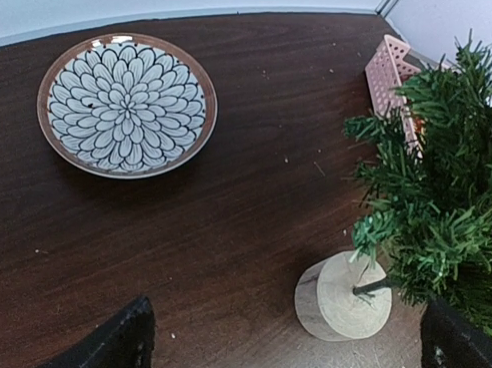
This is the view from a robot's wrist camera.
In this image, the blue-and-white patterned plate at (127,104) sits on the gripper's left.
The blue-and-white patterned plate at (127,104) is at a depth of 36.3cm.
